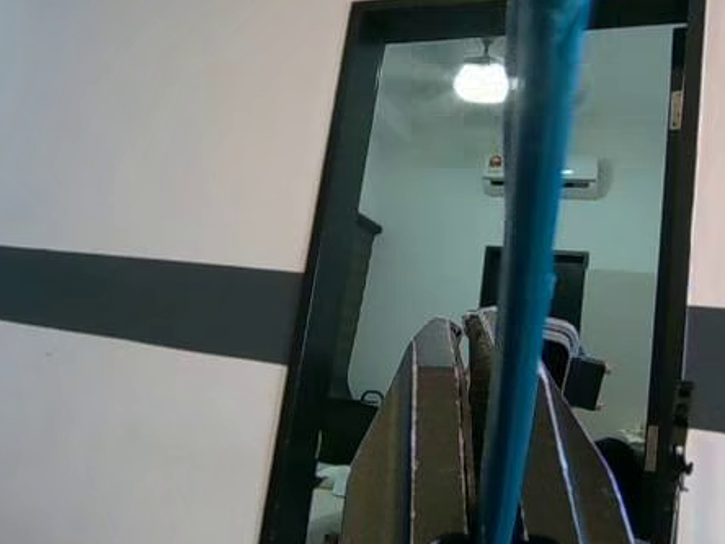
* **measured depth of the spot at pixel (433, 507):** 7 cm
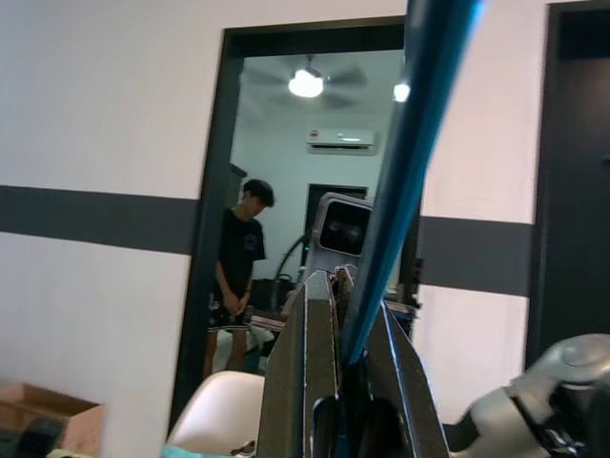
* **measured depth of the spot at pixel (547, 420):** 33 cm
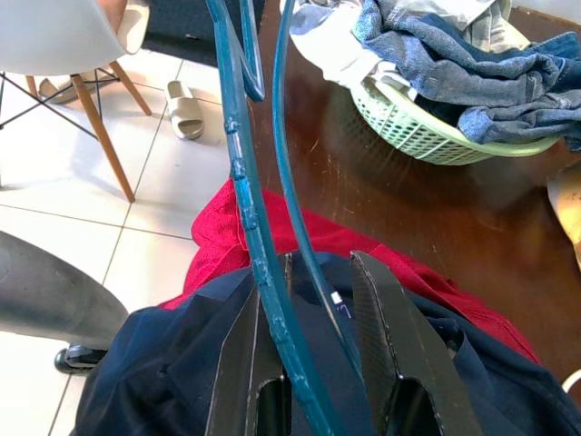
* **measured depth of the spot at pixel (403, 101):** 29 cm
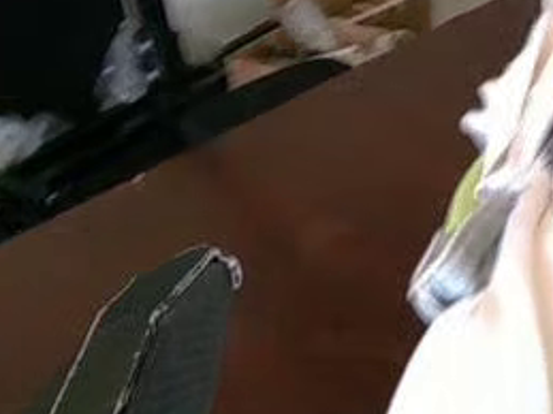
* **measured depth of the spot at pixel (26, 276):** 49 cm
